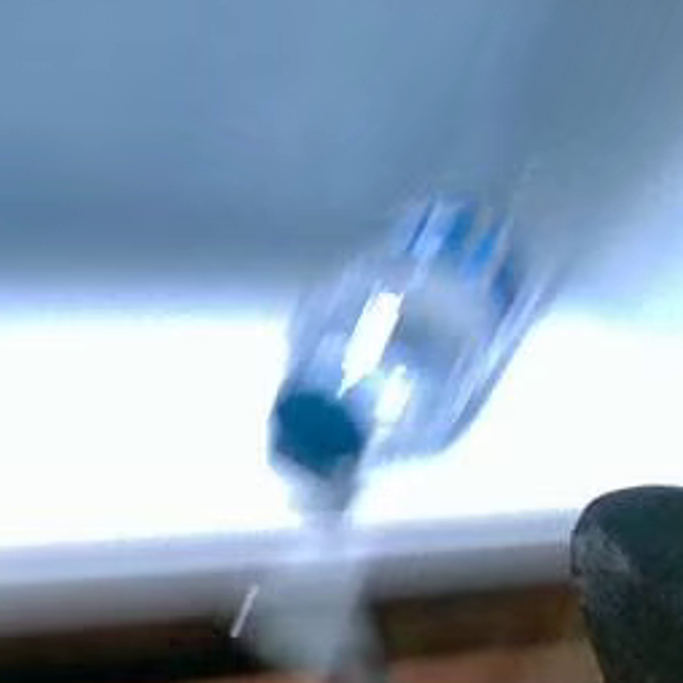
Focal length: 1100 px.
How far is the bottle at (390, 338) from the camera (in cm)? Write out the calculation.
Real size ≈ 6.7 cm
Endpoints: (337, 277), (464, 423)
Size in the image = sqrt((464 - 337)^2 + (423 - 277)^2) = 194 px
Depth = focal length * real size / size in the image = 1100 * 6.7 / 194 = 38.0 cm
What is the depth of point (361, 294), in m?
0.367
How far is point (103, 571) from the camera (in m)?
0.300
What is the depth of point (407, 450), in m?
0.360
